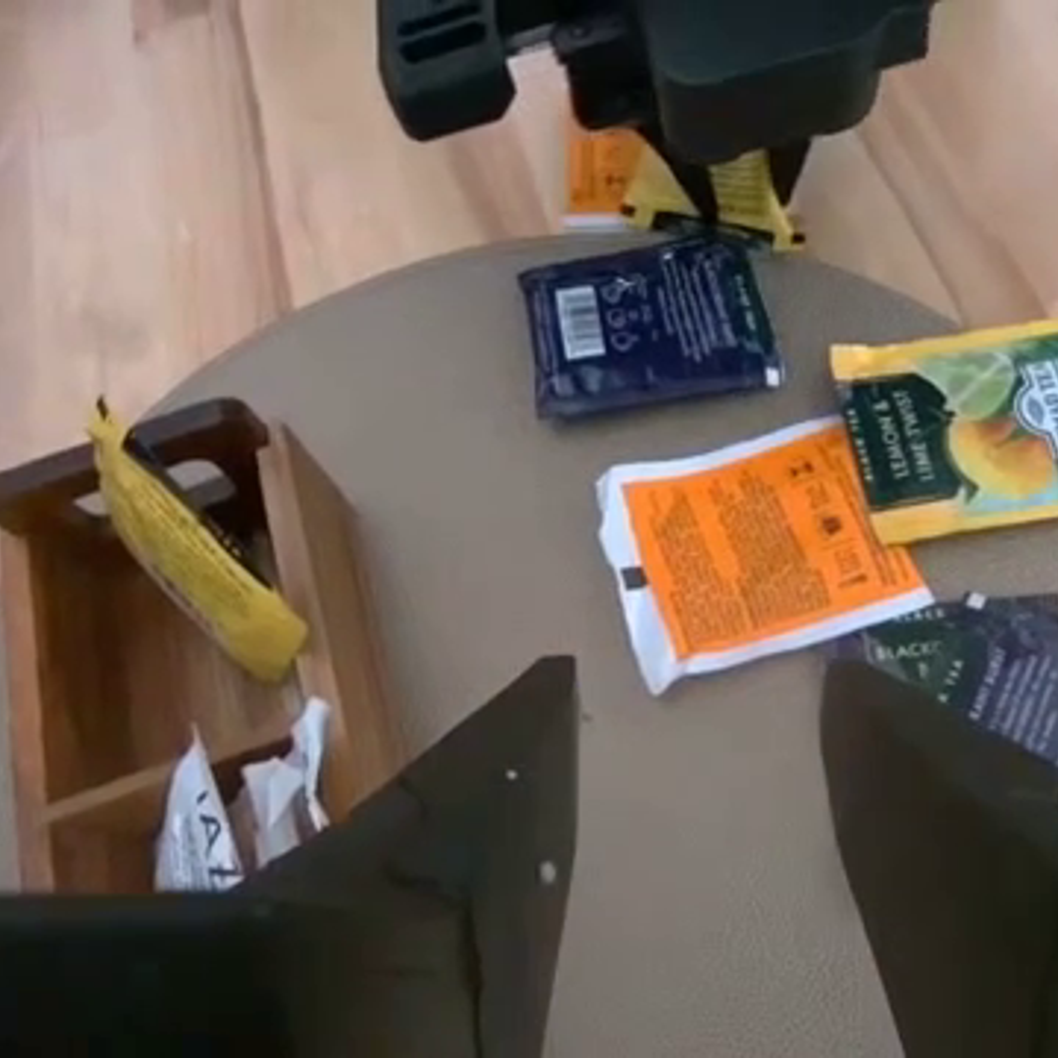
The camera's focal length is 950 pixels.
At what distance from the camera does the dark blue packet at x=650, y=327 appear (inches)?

11.8 inches.

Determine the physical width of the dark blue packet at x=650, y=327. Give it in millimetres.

73 millimetres.

